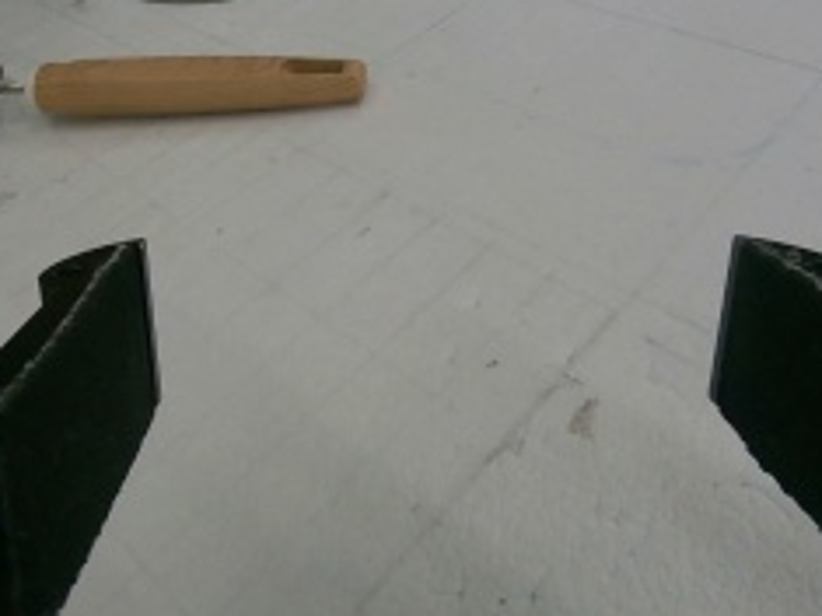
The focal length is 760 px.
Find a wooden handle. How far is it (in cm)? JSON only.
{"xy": [141, 85], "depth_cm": 27.0}
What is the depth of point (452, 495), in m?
0.16
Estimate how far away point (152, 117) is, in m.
0.28
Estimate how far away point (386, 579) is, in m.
0.15
